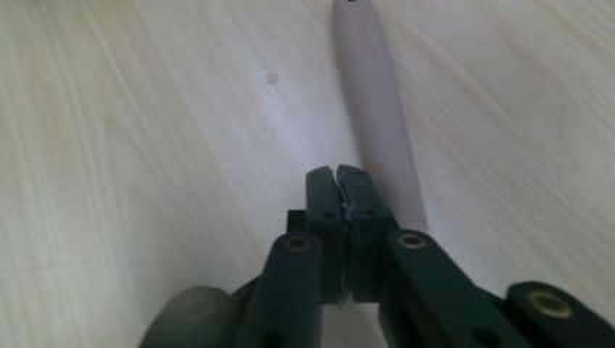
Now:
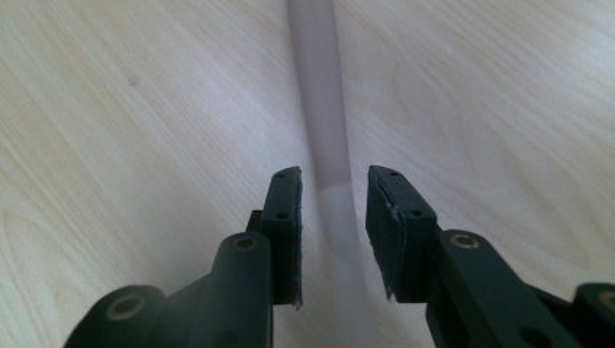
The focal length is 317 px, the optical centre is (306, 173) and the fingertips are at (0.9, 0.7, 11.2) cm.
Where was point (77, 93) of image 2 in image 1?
[215, 82]
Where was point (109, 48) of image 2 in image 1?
[251, 43]
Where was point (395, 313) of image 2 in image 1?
out of view
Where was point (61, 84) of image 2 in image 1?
[201, 71]
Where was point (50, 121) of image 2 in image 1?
[186, 104]
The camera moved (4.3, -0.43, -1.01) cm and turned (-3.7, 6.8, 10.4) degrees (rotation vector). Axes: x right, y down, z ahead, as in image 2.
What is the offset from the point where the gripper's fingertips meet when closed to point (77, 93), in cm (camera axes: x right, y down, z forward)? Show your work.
Match in image 1: (215, 82)
Lens distortion: small
Corrected for the turn = (215, 82) rotated by (3.7, -6.8, -10.4) degrees = (152, 78)
Parallax in x = 152 - 77 = 75 px
Pixels from centre = 152 - 306 = -154 px
Depth = (focal length × move right - pixels from centre × move ahead) / parallax = (317 × 4.3 - (-154) × (-1.01)) / 75 = (1363.1 - 155.54) / 75 = 1207.56 / 75 = 16.1 cm
Right of the camera ≈ -11.8 cm
Down from the camera ≈ -4.1 cm
Offset = (right, down, depth) - fingertips = (-11.8, -4.1, 16.1) - (0.9, 0.7, 11.2) = (-12.7, -4.8, 4.9) cm
Would the fingertips close on that exact spot? no
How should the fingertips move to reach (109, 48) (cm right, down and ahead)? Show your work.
Match in image 1: (251, 43)
Lens distortion: small
Corrected for the turn = (251, 43) rotated by (3.7, -6.8, -10.4) degrees = (183, 30)
Parallax in x = 183 - 109 = 74 px
Pixels from centre = 183 - 306 = -123 px
Depth = (focal length × move right - pixels from centre × move ahead) / parallax = (317 × 4.3 - (-123) × (-1.01)) / 74 = (1363.1 - 124.23) / 74 = 1238.87 / 74 = 16.7 cm
Right of the camera ≈ -10.5 cm
Down from the camera ≈ -6.7 cm
Offset = (right, down, depth) - fingertips = (-10.5, -6.7, 16.7) - (0.9, 0.7, 11.2) = (-11.4, -7.4, 5.5) cm
Would the fingertips close on that exact spot? no
